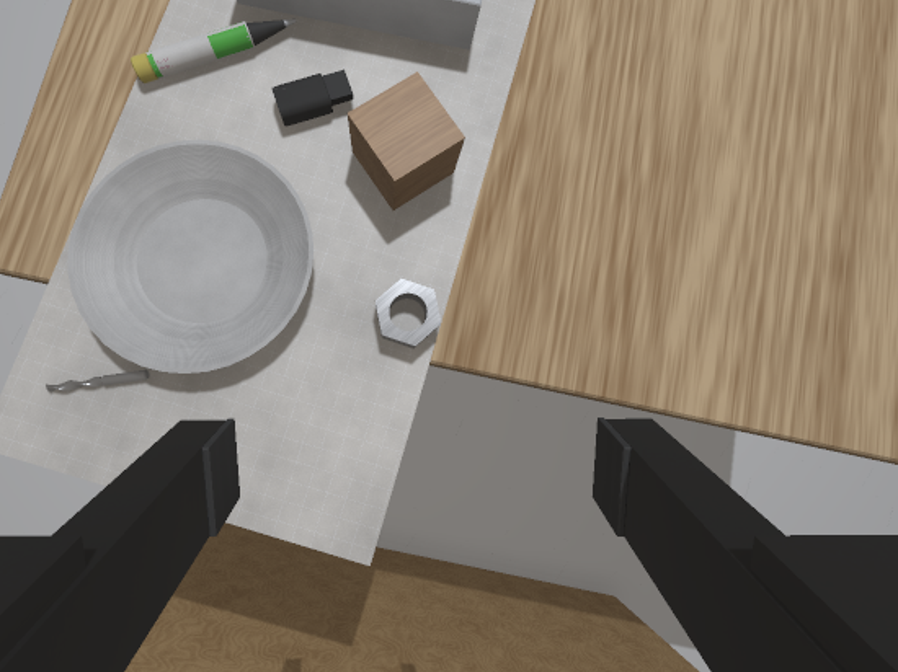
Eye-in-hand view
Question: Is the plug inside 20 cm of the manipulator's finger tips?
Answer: no

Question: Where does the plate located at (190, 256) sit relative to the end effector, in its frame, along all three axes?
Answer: Shift 14.9 cm left, 3.5 cm up and 21.3 cm forward.

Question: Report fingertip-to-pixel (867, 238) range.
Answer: 41.4 cm, roughly.

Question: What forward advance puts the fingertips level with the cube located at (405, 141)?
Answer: 19.7 cm.

